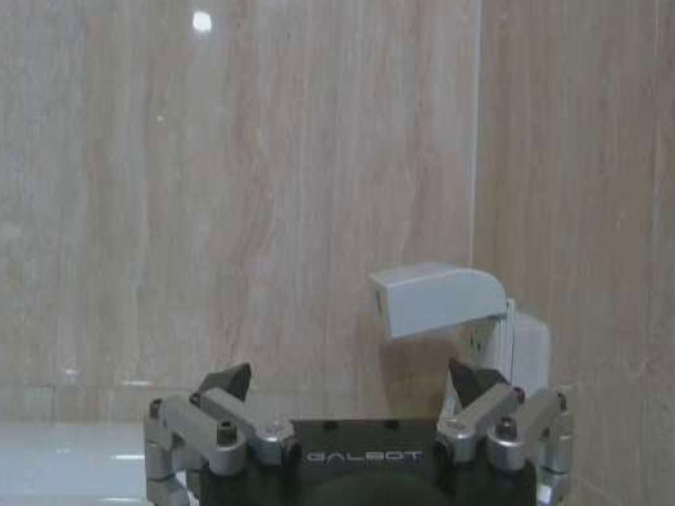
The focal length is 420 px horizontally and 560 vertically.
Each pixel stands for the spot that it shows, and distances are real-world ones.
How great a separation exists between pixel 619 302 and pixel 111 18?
21.87 inches

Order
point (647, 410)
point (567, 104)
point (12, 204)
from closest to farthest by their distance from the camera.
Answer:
1. point (647, 410)
2. point (567, 104)
3. point (12, 204)

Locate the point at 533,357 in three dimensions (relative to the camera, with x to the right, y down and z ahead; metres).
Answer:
(0.173, 0.069, 0.366)

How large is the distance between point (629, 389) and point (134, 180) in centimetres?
48.2

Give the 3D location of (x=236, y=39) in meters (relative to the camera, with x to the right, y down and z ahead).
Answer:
(-0.122, -0.193, 0.493)

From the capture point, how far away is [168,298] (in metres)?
0.451

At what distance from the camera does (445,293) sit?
1.208 feet

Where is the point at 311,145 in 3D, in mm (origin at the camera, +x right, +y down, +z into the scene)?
(-33, -98, 503)

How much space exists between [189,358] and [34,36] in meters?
0.339

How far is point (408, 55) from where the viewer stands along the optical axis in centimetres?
49.6

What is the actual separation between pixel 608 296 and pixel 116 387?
46.4 centimetres

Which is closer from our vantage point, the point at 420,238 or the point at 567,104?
the point at 567,104

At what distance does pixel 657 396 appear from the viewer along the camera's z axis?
25.3 cm

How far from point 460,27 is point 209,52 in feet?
0.971

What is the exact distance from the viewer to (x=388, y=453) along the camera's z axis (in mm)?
128

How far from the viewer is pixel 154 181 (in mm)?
463

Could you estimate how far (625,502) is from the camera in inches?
10.79

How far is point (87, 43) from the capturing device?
47.9cm

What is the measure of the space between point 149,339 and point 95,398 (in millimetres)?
72

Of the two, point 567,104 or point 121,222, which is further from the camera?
point 121,222

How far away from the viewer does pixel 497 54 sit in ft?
1.437

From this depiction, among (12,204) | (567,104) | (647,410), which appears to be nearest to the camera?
(647,410)

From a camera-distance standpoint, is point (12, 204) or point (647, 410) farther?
point (12, 204)
